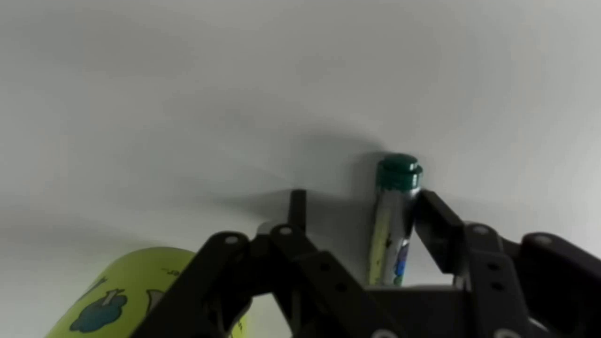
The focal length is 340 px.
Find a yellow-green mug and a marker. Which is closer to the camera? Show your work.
Yellow-green mug: pixel (107, 312), depth ≈ 13.1 cm
Marker: pixel (399, 174), depth ≈ 15.2 cm
Comparison: 13.1 < 15.2
Closer to the camera: yellow-green mug
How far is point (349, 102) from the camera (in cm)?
15.0
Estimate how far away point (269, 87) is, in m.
0.147
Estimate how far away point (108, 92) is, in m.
0.146
